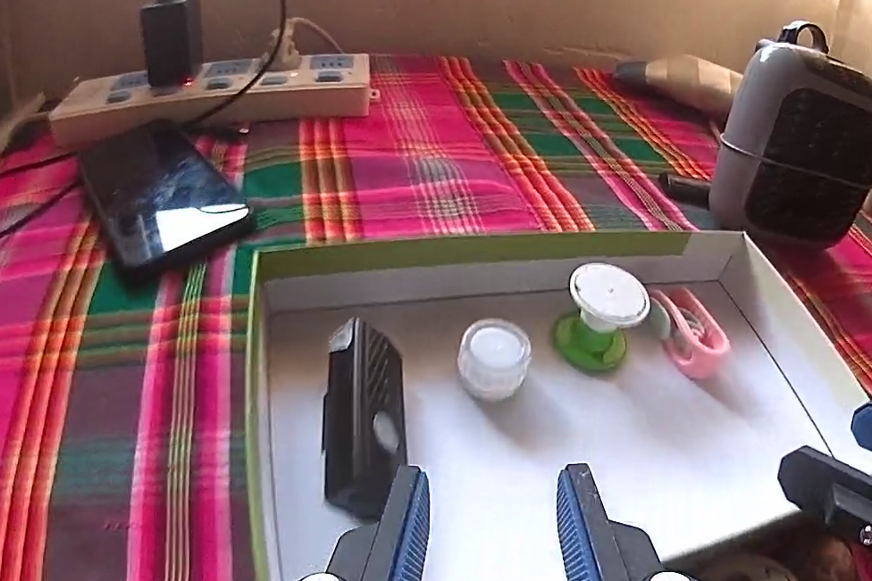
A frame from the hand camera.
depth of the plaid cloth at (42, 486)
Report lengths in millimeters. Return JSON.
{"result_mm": 150}

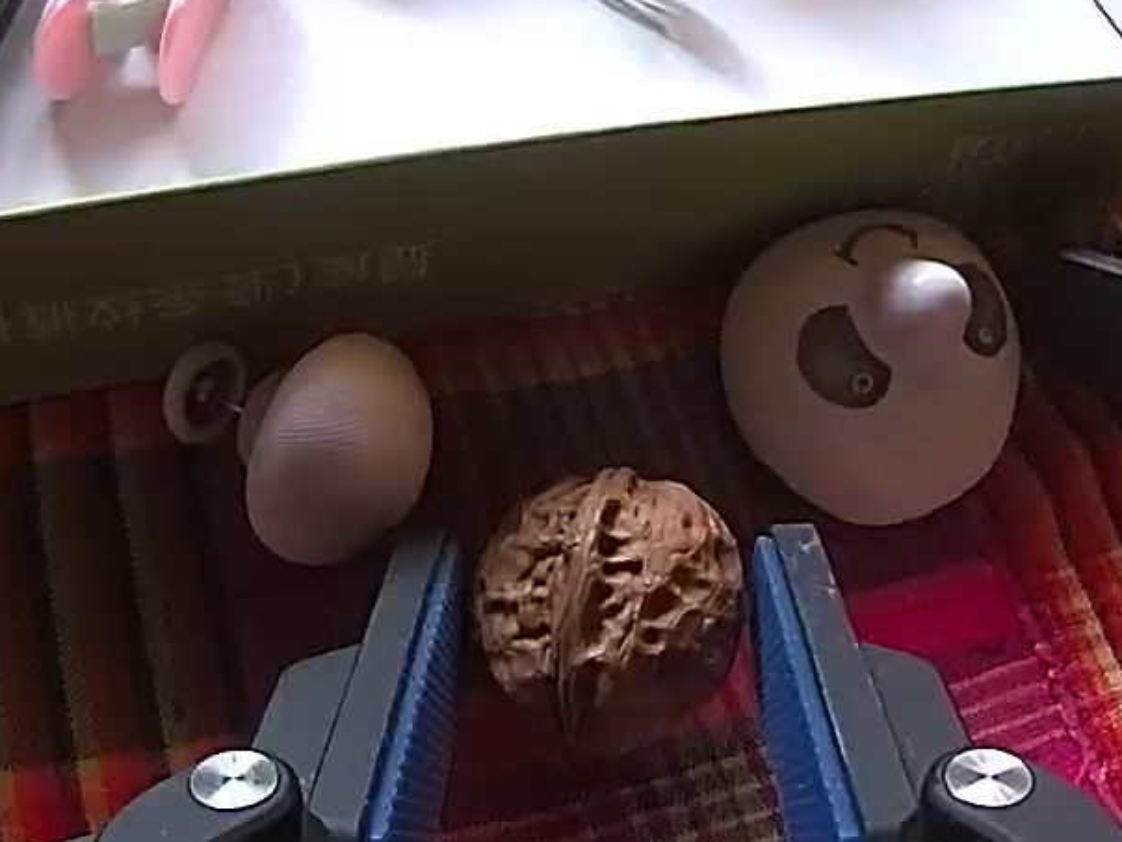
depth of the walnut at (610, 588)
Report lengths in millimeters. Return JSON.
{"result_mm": 110}

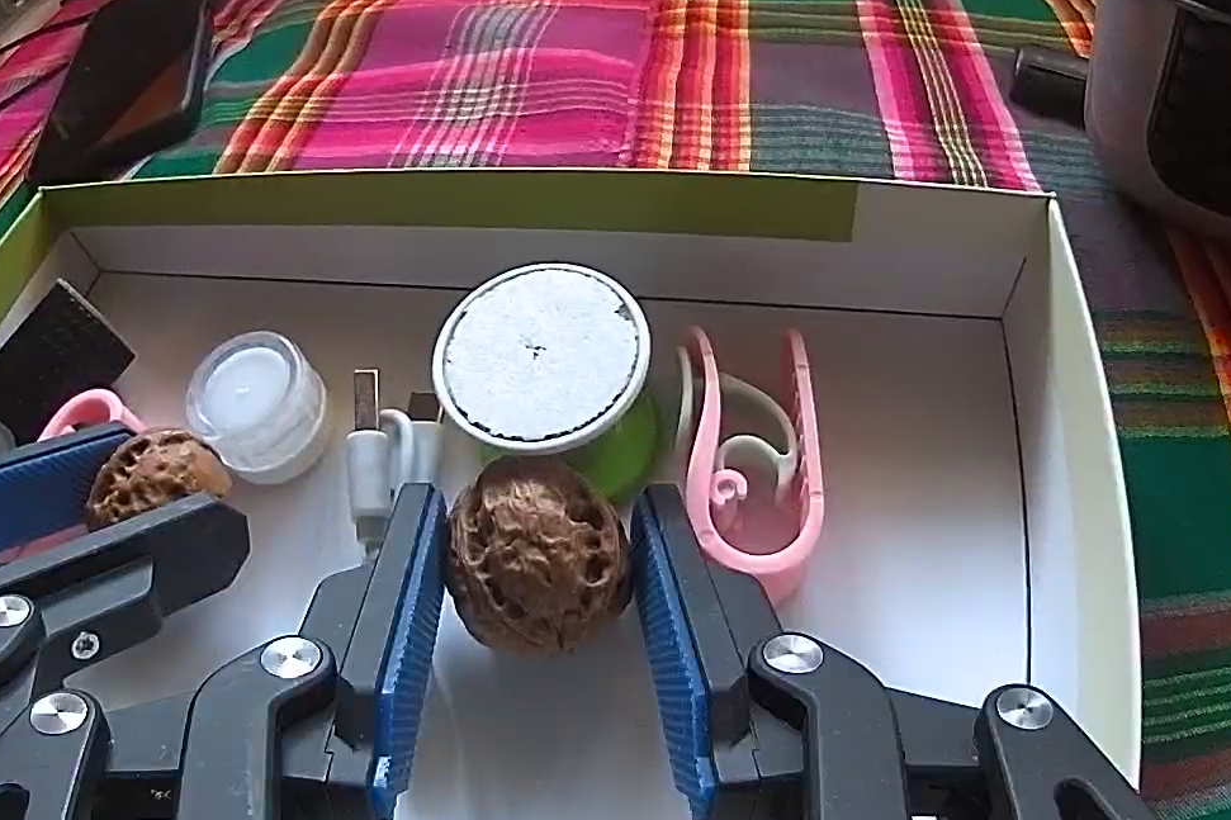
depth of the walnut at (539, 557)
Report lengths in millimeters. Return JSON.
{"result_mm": 104}

